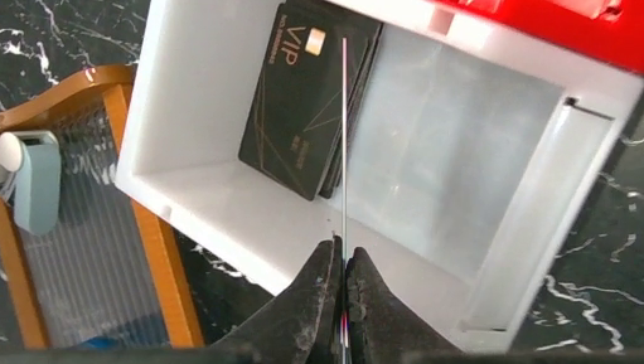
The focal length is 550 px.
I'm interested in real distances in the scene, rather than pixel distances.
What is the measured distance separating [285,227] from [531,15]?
0.452ft

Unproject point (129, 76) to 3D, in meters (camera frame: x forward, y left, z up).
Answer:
(0.328, 0.113, 0.062)

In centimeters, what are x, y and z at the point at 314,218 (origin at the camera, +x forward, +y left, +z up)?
(26.4, 0.3, -1.8)

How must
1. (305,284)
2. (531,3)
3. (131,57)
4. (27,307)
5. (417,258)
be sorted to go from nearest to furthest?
(305,284) → (531,3) → (417,258) → (131,57) → (27,307)

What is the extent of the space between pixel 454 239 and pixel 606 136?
8.9 cm

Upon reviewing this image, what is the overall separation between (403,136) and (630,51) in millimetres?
109

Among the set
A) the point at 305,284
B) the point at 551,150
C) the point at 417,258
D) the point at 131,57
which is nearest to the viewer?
the point at 305,284

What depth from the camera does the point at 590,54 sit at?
0.539ft

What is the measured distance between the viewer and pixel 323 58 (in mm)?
265

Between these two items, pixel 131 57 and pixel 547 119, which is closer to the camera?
pixel 547 119

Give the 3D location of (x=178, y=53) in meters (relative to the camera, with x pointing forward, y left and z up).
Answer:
(0.237, 0.061, 0.055)

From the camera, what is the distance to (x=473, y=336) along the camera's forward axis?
20.5cm

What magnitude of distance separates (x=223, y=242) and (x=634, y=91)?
16.1 cm

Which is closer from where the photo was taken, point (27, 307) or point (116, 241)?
point (116, 241)

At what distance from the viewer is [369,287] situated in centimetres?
11.0

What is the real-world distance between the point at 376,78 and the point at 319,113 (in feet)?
0.109

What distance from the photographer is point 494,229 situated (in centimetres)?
23.9

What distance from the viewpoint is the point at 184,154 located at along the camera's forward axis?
0.872ft

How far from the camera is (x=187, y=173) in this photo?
267 mm

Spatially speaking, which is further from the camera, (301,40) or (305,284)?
(301,40)

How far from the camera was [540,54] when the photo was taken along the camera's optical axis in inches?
6.30

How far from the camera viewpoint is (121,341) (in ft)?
1.267

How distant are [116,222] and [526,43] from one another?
0.294 m
